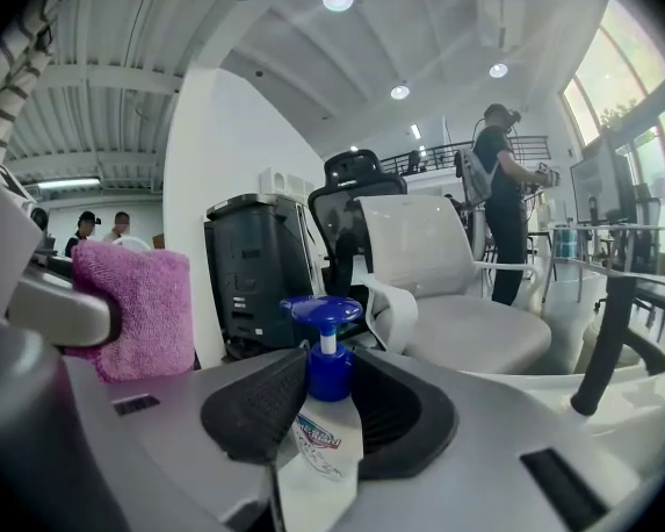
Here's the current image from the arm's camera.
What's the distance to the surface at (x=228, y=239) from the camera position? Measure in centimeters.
around 95.3 centimeters
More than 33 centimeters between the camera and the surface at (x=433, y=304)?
yes
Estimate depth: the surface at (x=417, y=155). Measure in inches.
around 189.2 inches
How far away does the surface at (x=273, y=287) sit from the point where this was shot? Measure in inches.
around 36.7 inches
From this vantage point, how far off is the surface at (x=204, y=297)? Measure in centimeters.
around 98.5 centimeters
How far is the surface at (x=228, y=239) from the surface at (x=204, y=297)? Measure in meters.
around 0.422 meters
